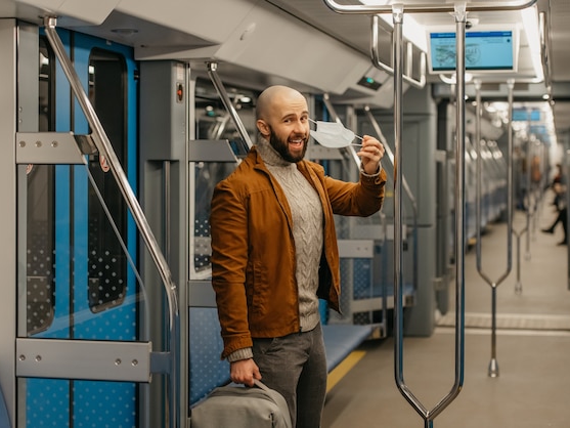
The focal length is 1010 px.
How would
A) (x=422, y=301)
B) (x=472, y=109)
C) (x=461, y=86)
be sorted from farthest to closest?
(x=472, y=109), (x=422, y=301), (x=461, y=86)

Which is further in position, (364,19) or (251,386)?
(364,19)

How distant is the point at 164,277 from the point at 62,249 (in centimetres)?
84

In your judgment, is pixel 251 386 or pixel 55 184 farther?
pixel 55 184

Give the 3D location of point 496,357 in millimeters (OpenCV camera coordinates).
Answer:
(1854, 1258, 8803)

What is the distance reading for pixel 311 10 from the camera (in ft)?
17.3

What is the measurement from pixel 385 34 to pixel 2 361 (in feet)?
10.2

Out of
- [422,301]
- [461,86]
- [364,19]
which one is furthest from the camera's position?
[422,301]

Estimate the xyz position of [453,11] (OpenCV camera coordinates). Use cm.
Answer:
(52, -63, 312)

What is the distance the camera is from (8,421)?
12.2ft

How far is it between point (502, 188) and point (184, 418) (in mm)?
28093

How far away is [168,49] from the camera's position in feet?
15.9

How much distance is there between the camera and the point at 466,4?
10.0 feet

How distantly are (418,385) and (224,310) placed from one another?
462 centimetres

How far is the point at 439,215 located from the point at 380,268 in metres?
2.42

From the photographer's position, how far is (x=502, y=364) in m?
8.55

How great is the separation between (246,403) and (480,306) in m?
9.17

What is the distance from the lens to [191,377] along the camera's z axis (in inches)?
220

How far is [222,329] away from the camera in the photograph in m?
3.40

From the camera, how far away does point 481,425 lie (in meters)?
6.47

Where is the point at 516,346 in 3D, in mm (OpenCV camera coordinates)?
(2157, 1236, 9378)

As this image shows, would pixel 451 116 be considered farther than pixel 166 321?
Yes

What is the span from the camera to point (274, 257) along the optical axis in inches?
135
